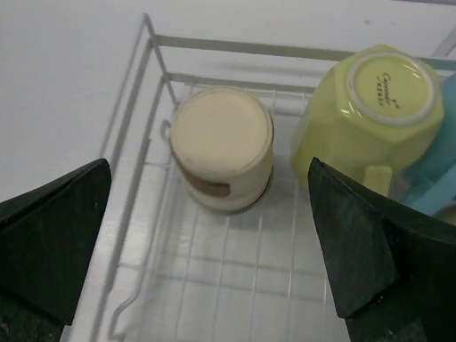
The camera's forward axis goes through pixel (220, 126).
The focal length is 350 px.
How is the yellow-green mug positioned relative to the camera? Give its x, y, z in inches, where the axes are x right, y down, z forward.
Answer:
3.3, -0.2, 7.3
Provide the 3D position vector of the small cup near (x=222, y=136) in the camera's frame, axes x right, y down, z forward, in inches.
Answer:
0.1, 0.3, 8.4
